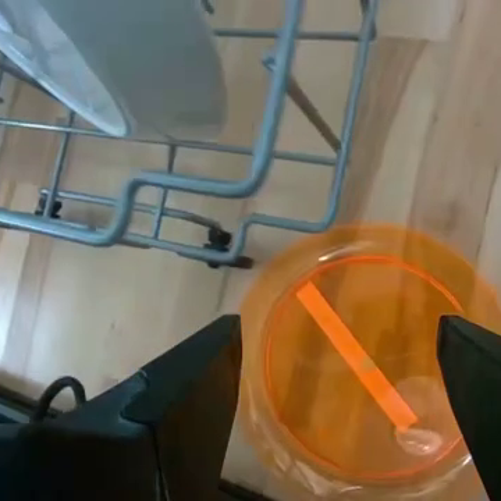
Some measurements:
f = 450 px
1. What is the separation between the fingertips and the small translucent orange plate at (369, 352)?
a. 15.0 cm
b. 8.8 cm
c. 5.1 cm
a
